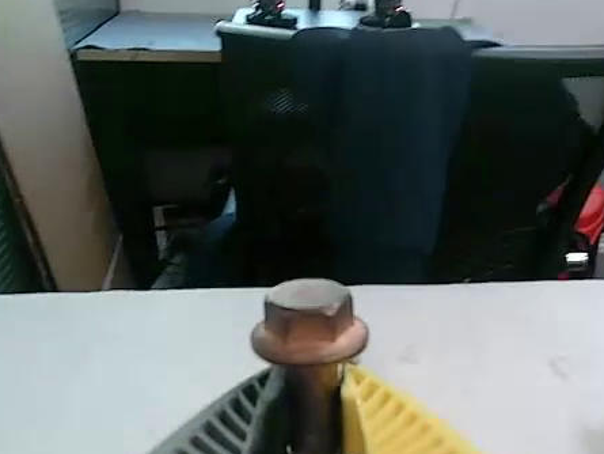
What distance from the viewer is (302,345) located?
0.375 feet

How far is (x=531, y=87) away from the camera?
0.736 meters

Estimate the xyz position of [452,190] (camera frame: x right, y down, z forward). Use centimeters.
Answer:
(20.2, -4.8, 81.3)

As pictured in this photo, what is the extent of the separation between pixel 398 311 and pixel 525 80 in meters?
0.337

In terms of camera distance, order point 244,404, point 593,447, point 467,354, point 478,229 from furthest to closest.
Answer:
1. point 478,229
2. point 467,354
3. point 593,447
4. point 244,404

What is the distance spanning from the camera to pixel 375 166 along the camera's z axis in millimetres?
749

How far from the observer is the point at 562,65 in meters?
0.724

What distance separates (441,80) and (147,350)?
428mm

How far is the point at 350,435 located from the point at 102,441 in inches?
15.70

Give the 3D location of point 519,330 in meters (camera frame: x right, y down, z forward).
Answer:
(0.203, 0.097, 0.556)

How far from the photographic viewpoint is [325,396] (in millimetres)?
117

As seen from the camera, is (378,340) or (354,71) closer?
(378,340)

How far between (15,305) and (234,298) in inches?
8.62

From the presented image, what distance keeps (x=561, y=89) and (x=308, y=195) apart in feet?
1.175

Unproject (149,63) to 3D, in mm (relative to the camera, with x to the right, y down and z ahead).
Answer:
(-438, -472, 1843)

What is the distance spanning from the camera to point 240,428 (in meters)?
0.103

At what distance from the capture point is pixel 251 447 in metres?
0.098

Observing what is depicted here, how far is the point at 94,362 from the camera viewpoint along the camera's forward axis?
1.787ft

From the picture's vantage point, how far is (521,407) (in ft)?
1.548

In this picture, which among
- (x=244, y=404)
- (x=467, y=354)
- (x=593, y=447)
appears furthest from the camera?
(x=467, y=354)

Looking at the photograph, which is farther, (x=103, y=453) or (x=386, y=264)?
(x=386, y=264)

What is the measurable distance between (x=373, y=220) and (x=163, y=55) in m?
1.259

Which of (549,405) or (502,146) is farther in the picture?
(502,146)
